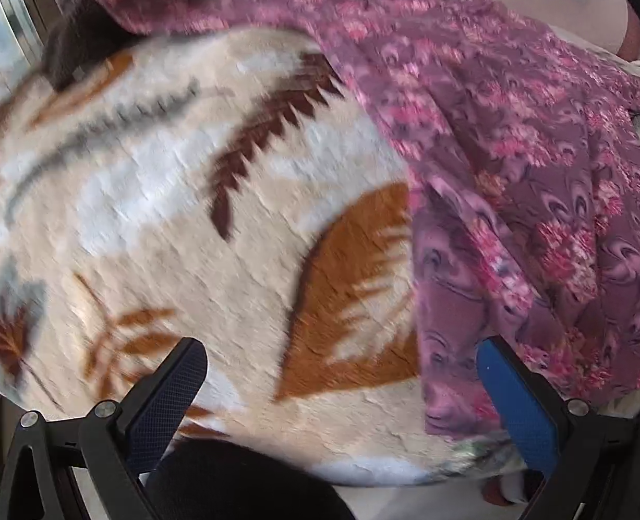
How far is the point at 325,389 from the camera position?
0.15m

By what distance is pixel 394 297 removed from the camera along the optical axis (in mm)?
159

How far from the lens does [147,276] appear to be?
6.44 inches

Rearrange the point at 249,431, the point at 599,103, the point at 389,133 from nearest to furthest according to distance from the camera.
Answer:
1. the point at 249,431
2. the point at 389,133
3. the point at 599,103

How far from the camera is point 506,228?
5.25 inches

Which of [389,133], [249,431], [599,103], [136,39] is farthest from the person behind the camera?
[136,39]

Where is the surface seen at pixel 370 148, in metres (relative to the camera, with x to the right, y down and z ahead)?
(0.032, -0.073, 0.200)

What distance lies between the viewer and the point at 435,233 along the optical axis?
0.16m

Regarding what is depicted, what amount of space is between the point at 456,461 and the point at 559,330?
9.2 cm

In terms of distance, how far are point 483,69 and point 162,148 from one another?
0.29m

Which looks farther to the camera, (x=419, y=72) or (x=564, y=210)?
(x=419, y=72)

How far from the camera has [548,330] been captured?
117mm

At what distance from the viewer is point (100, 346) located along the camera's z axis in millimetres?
151

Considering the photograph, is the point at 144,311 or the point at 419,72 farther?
the point at 419,72

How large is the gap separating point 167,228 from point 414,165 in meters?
0.15

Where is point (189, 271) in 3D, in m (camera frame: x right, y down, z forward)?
(-0.071, 0.007, 0.164)

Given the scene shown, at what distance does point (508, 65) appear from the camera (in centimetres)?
26.4

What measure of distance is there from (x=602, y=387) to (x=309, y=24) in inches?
15.51

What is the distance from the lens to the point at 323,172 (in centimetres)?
18.9

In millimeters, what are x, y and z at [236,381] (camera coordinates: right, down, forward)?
(-43, 61, 150)

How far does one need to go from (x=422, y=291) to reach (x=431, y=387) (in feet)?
0.15

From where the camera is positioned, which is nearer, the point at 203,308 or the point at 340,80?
the point at 203,308

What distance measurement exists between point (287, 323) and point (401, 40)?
0.891 ft
